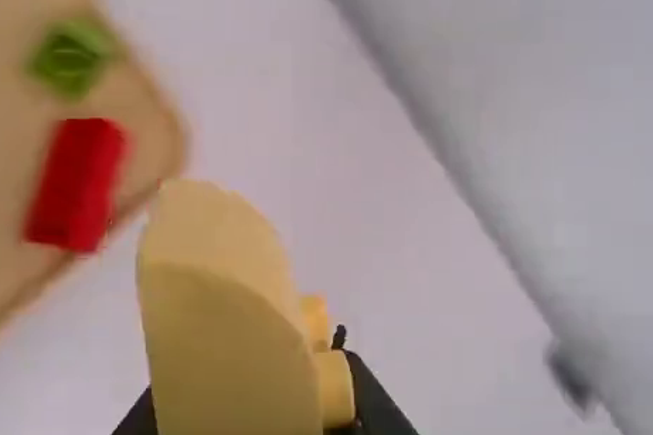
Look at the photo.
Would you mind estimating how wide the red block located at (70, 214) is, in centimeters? 3.6 cm, roughly.
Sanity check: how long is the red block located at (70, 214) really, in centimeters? About 6.3 cm.
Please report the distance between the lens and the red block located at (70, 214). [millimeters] It's roughly 258 mm from the lens.
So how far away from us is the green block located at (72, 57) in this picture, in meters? Maybe 0.280 m.
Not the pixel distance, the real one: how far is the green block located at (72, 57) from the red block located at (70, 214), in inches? Just about 3.2 in.
